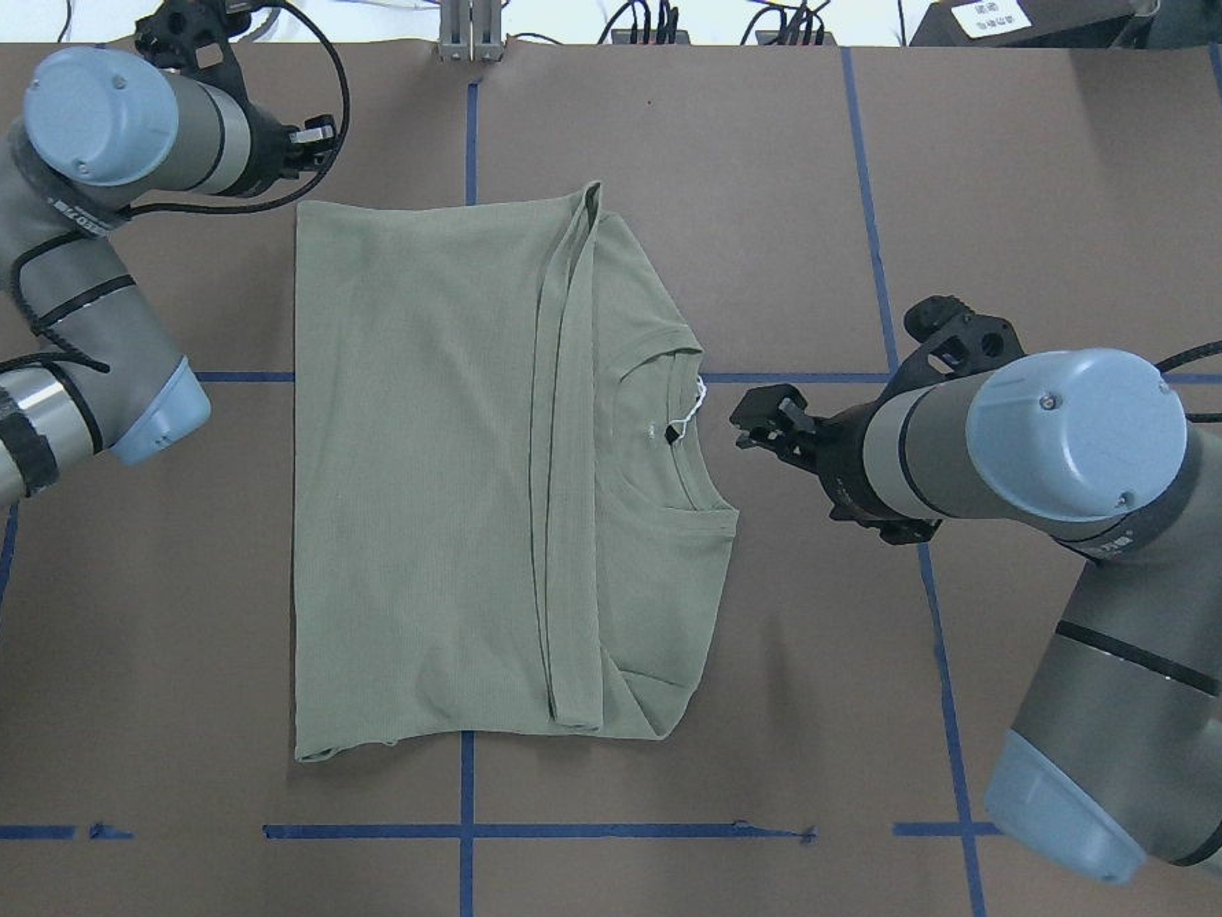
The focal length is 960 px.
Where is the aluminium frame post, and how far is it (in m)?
(468, 30), 0.991 m
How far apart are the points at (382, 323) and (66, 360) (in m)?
0.34
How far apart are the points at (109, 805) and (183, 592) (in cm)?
17.8
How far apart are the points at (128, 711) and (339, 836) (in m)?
0.20
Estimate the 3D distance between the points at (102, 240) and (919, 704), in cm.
71.7
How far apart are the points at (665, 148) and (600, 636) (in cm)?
51.9
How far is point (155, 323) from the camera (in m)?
0.66
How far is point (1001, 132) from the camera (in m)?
1.01
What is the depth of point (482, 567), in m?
0.82
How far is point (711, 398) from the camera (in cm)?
89.2
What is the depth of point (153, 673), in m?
0.80
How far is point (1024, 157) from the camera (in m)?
0.99
